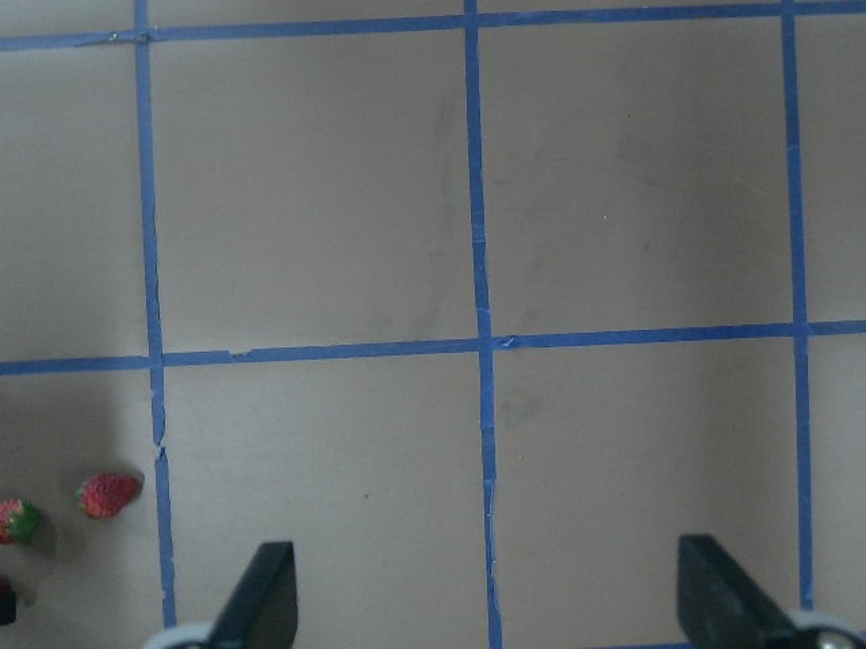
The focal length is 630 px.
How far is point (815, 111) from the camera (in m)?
0.46
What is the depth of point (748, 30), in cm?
45.8
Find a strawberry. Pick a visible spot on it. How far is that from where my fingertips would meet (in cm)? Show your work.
Where the fingertips would meet: at (482, 552), depth: about 16.0 cm
Strawberry: at (106, 492), depth: about 43.9 cm
Forward = object depth - fingertip depth = 43.9 - 16.0 = 27.9 cm
Right of the fingertips: about -24.3 cm
Down from the fingertips: about 5.9 cm
Straight-line distance = sqrt(forward^2 + right^2 + down^2) = sqrt(27.9^2 + (-24.3)^2 + 5.9^2) = 37.5 cm
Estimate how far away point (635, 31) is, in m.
0.46
